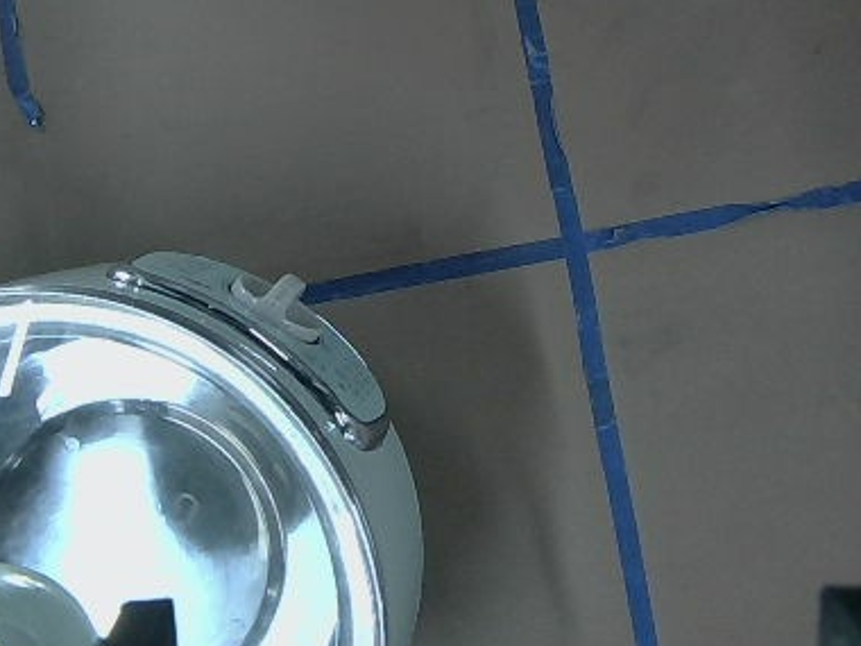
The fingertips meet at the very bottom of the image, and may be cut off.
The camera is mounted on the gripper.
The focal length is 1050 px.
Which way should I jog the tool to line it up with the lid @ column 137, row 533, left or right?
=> Easy: left.
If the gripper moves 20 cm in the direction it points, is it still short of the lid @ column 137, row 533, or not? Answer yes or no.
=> Yes.
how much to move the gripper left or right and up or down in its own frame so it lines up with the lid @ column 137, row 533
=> Move 13.2 cm to the left and 9.8 cm down.
